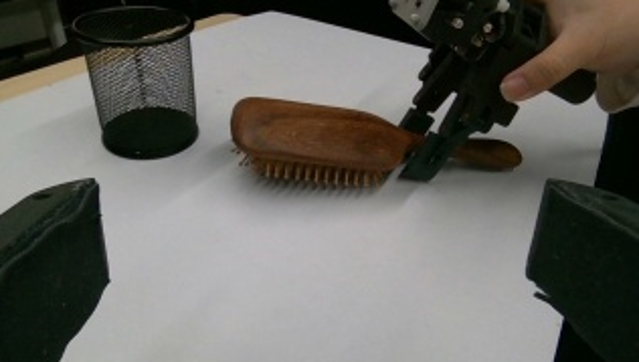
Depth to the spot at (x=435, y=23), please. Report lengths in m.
0.293 metres
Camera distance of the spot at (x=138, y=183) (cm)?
32.8 centimetres
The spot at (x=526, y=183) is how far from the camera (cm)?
37.7 centimetres
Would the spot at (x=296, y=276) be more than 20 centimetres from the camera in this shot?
yes
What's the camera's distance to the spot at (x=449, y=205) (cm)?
34.1 centimetres
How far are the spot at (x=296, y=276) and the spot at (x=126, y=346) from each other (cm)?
10.3 centimetres
